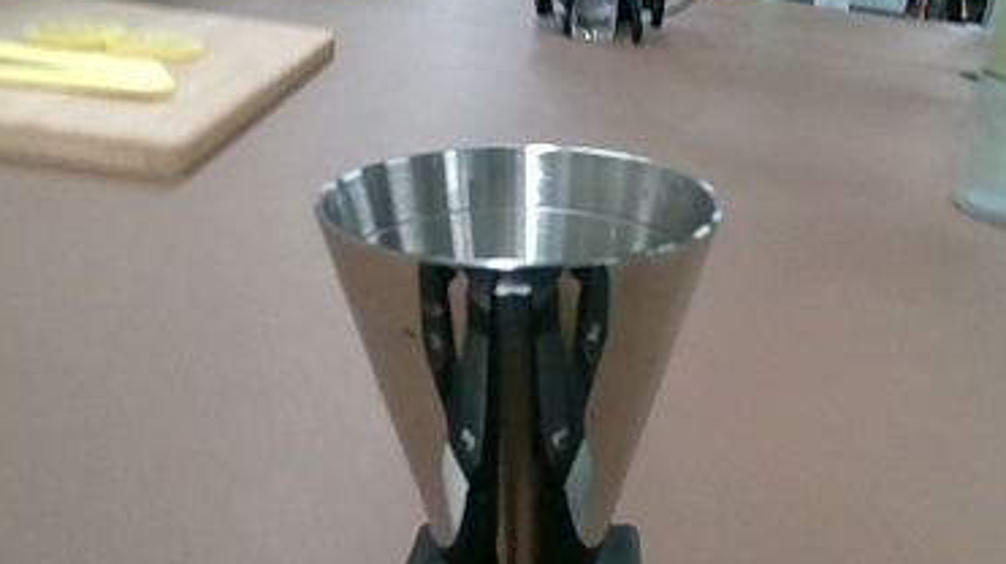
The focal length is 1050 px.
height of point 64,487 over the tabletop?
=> ~0.000 m.
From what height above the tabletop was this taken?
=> ~0.161 m.
